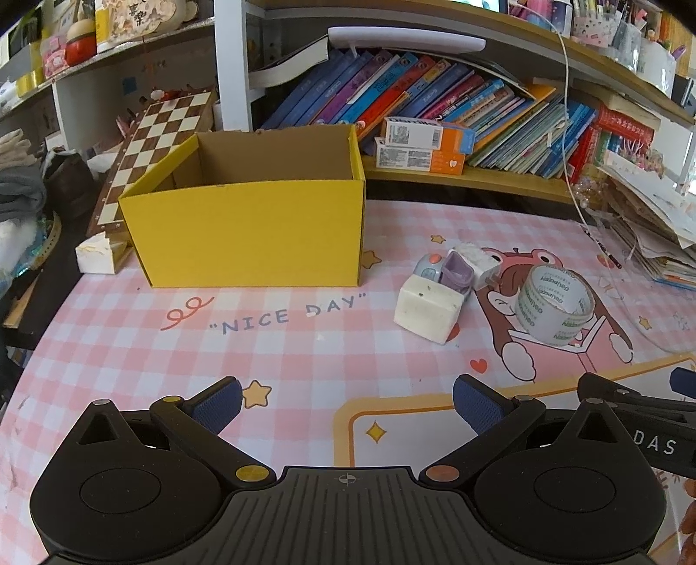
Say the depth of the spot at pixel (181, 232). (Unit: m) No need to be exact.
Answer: 0.28 m.
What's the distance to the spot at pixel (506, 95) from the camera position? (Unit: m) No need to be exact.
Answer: 0.44 m.
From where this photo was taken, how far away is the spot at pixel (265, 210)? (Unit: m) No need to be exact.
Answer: 0.27 m.
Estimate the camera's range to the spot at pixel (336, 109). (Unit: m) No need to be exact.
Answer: 0.47 m.
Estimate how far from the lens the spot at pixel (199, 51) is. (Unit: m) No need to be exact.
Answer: 0.52 m.
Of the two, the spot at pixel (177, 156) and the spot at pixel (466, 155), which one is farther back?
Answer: The spot at pixel (466, 155).
